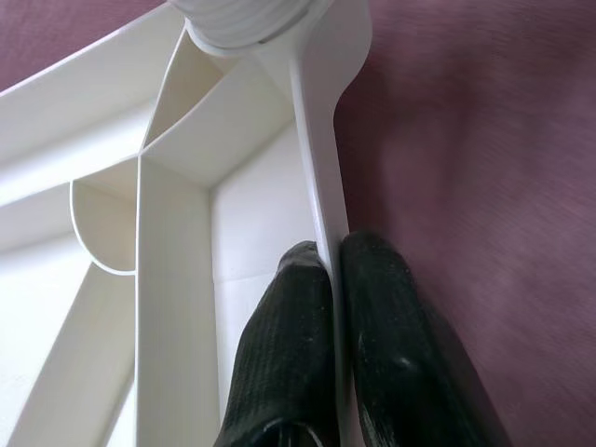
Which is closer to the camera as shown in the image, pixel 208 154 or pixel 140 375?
pixel 140 375

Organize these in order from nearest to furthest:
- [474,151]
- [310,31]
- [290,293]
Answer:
1. [290,293]
2. [310,31]
3. [474,151]

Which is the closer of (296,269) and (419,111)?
(296,269)

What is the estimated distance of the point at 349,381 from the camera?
2.83 inches

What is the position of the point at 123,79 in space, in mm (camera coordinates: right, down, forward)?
(-87, -68, 187)

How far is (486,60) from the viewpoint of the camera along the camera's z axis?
0.135 m

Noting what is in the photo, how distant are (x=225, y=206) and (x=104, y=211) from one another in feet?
0.165

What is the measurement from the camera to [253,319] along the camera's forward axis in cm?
6.8

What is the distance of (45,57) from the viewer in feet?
0.908

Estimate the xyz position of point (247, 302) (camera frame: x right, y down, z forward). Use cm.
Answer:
(-2.1, 3.2, 14.5)

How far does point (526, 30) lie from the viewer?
0.132m

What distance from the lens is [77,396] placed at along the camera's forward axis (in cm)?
16.1

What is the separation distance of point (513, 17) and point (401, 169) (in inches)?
2.60

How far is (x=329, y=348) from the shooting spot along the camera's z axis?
0.204ft

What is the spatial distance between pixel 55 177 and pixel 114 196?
0.293 ft

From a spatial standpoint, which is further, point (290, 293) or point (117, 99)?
point (117, 99)

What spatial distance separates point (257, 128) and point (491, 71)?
86 mm

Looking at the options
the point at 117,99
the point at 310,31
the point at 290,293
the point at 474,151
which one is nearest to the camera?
the point at 290,293

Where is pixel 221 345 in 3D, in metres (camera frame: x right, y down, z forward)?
(-0.031, 0.048, 0.145)

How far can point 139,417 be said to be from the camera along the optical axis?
0.363 ft

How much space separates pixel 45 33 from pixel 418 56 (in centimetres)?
28.4

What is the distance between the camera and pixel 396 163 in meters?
0.140

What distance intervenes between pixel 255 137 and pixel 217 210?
0.115 ft
